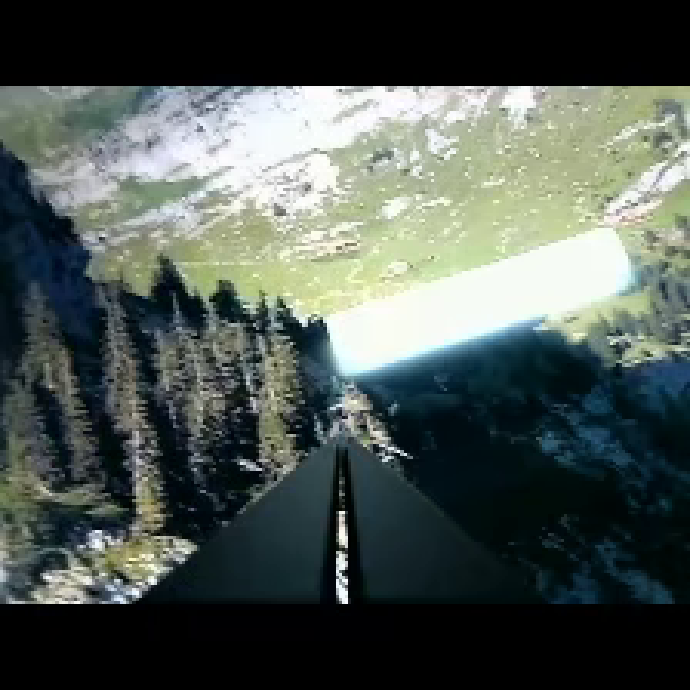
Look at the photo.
Of the point at (608, 457) and the point at (432, 174), the camera is farther from the point at (432, 174).
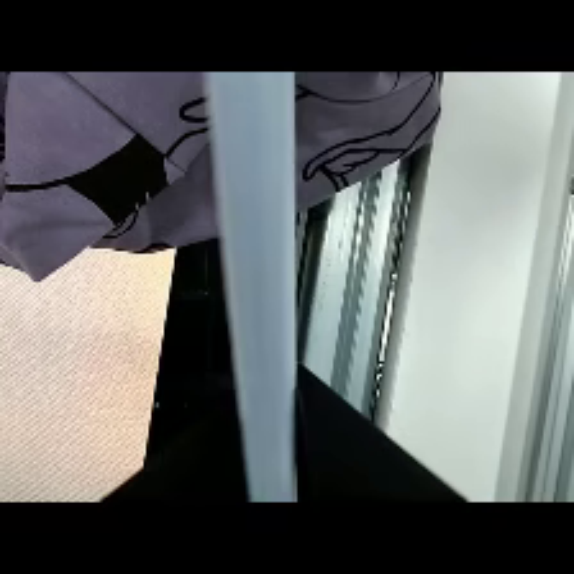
Of the point at (208, 198) and the point at (498, 275), the camera is farther from the point at (498, 275).
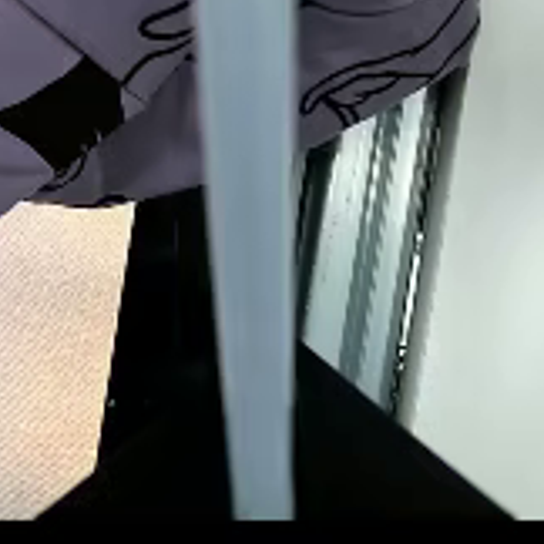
Of the point at (535, 428) and the point at (109, 156), the camera is farther from the point at (535, 428).
